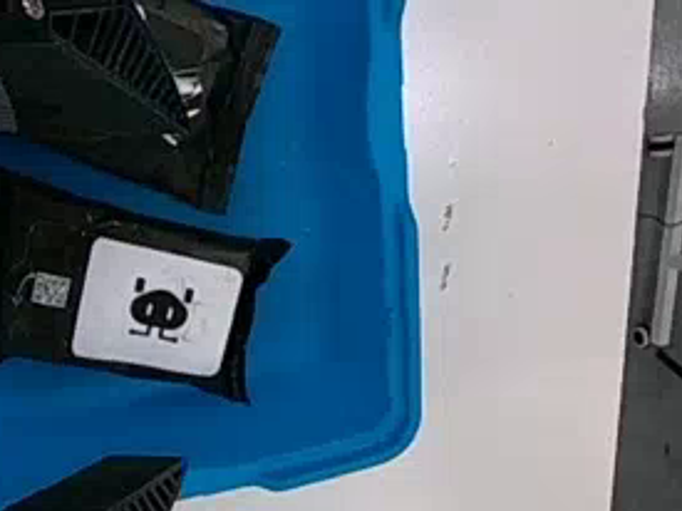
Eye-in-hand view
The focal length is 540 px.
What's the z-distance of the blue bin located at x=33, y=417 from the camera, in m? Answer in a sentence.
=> The blue bin located at x=33, y=417 is at a depth of 0.270 meters.
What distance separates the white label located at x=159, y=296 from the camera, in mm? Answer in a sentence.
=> From the viewpoint of this photo, the white label located at x=159, y=296 is 251 millimeters away.
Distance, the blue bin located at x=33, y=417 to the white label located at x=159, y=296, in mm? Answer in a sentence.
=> The distance from the blue bin located at x=33, y=417 to the white label located at x=159, y=296 is 98 millimeters.
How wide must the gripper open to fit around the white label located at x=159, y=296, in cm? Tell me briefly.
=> The white label located at x=159, y=296 measures 6.5 centimeters across.
